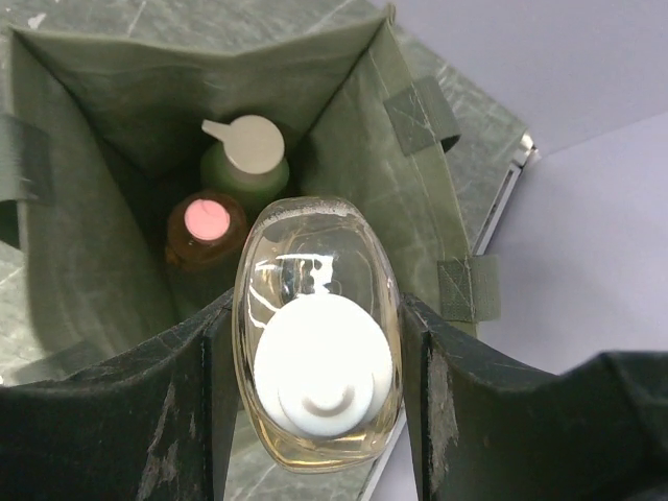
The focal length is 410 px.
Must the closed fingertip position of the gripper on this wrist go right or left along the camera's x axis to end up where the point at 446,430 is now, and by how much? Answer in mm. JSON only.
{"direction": "right", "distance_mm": 23}

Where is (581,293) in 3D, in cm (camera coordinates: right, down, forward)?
(26.2, 5.0, 44.4)

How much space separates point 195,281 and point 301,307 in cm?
39.7

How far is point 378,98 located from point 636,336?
316 mm

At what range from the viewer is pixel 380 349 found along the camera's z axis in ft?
0.360

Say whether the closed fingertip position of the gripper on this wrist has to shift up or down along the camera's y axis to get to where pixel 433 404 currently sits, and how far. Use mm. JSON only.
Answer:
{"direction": "down", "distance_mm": 17}

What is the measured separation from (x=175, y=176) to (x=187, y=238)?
0.179 m

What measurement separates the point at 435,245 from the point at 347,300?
168 mm

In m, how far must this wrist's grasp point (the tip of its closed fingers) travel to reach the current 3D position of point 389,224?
0.177

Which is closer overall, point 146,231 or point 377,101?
point 377,101

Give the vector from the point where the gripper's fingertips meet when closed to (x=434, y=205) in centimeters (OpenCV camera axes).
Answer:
(6.2, -4.4, 11.2)

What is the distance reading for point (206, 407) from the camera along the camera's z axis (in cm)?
9.6

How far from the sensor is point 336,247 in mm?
129

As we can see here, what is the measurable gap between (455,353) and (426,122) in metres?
0.190

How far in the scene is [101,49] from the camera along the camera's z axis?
207 millimetres

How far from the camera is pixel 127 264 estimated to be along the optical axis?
11.48 inches

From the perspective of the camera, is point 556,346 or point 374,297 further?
point 556,346

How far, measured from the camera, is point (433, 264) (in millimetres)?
277

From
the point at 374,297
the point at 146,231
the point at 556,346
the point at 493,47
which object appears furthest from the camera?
the point at 493,47

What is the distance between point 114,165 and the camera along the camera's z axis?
0.328 meters

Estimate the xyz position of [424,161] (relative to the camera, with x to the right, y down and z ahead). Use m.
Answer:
(0.052, -0.054, 0.258)

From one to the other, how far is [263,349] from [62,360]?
139mm

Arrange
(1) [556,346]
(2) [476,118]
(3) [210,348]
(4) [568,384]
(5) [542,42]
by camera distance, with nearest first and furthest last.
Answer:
(4) [568,384], (3) [210,348], (1) [556,346], (5) [542,42], (2) [476,118]

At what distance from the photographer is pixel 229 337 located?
0.116m

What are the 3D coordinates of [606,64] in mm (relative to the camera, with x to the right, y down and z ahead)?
(312, -216, 478)

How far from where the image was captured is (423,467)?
0.101m
